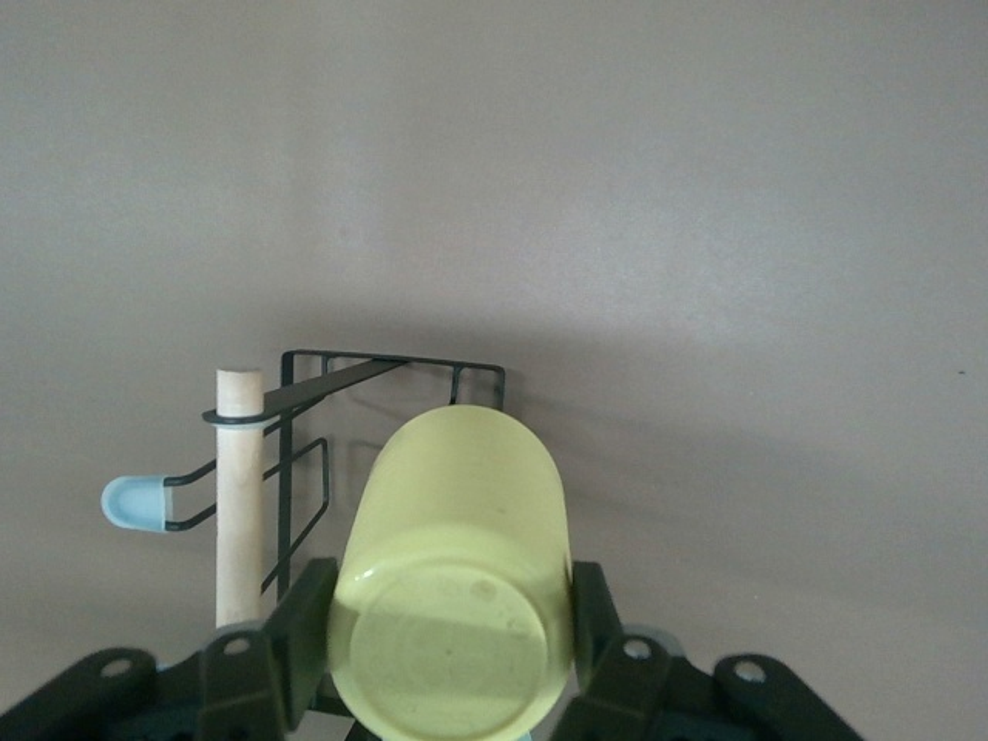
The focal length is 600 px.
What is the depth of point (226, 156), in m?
0.350
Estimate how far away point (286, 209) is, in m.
0.350
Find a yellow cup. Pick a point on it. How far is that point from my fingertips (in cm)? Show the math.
Where the fingertips would meet: pixel (458, 590), depth ~ 16.4 cm
Yellow cup: pixel (451, 582), depth ~ 12.9 cm
Ahead = object depth - fingertip depth = 12.9 - 16.4 = -3.5 cm
Right of the fingertips ~ 0.1 cm
Down from the fingertips ~ -1.4 cm
Straight-line distance = sqrt(ahead**2 + right**2 + down**2) = sqrt((-3.5)**2 + 0.1**2 + (-1.4)**2) = 3.8 cm
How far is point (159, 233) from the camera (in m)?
0.361
